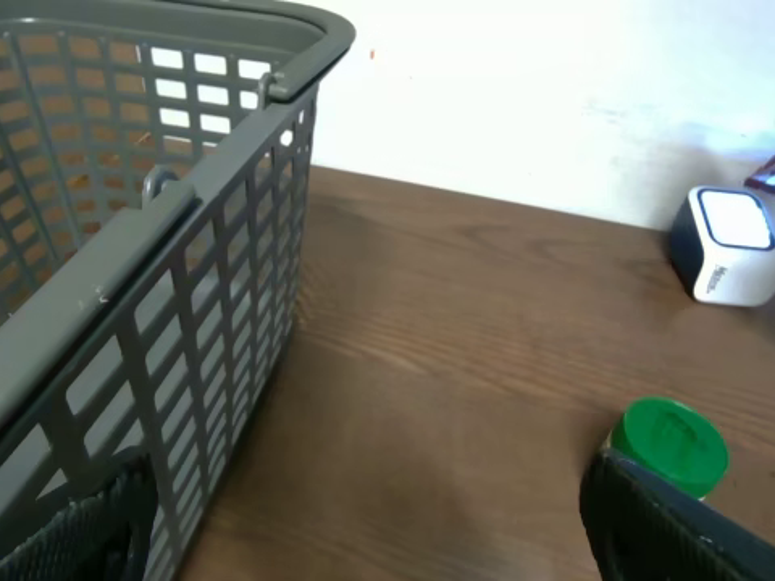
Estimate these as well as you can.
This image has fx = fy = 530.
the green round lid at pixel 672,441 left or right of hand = right
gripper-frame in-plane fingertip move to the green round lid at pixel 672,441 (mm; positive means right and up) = (203, -167)
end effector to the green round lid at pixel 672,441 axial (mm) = 194
